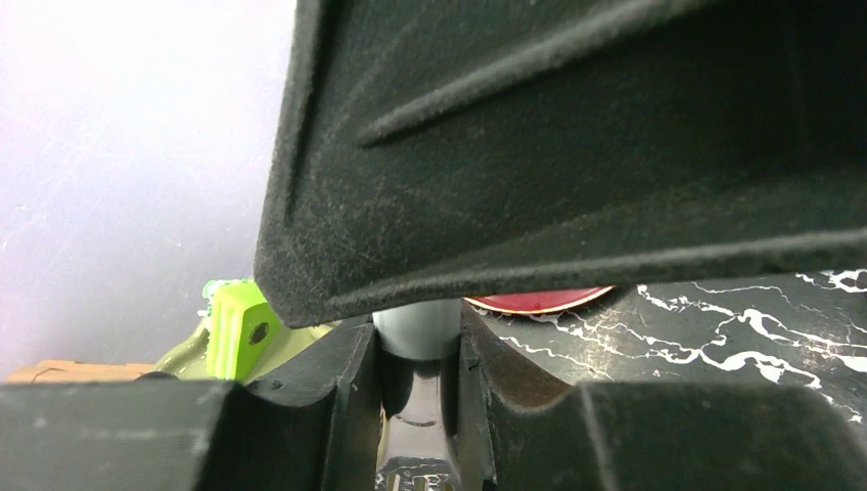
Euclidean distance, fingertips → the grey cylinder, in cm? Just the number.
4.3
